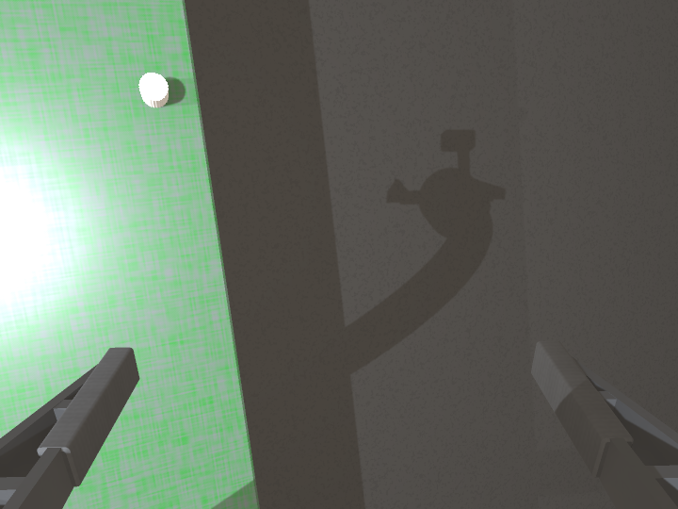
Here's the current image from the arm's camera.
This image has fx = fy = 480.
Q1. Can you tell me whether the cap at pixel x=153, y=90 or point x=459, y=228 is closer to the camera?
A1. cap at pixel x=153, y=90

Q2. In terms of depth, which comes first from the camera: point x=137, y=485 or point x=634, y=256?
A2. point x=137, y=485

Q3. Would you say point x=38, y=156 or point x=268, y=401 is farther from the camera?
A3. point x=268, y=401

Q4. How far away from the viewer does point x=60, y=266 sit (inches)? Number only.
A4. 14.7

